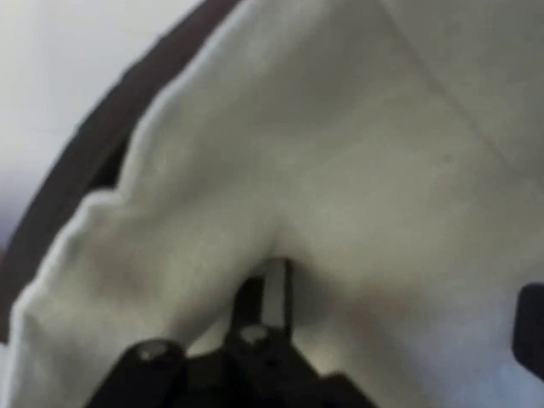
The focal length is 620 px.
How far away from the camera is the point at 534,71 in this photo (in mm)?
119

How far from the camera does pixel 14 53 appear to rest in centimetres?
17.2

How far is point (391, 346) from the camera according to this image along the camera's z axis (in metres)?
0.155

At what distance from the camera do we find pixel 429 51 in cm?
12.0

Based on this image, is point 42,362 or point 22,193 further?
point 22,193

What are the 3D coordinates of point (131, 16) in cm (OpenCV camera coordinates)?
(-3.6, -4.8, 16.1)

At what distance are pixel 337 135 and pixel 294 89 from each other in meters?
0.016

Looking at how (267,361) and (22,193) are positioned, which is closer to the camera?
(267,361)

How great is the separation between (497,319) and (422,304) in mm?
18

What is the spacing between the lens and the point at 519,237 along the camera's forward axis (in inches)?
5.47

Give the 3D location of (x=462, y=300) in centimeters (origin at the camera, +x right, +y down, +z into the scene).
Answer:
(4.6, 2.3, 14.8)

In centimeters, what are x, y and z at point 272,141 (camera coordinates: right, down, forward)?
(0.0, -1.3, 12.5)

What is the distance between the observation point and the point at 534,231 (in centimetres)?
13.8

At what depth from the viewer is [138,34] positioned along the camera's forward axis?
162mm

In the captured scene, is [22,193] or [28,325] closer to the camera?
[28,325]

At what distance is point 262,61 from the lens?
0.362 feet

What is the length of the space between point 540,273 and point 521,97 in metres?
0.044

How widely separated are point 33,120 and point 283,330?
98 mm

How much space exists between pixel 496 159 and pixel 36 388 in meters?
0.105

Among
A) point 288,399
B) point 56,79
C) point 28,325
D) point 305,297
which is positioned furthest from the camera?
point 56,79

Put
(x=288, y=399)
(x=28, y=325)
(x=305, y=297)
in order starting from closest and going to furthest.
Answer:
(x=288, y=399)
(x=28, y=325)
(x=305, y=297)

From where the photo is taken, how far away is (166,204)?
4.78 inches

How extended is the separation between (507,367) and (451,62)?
0.078 metres
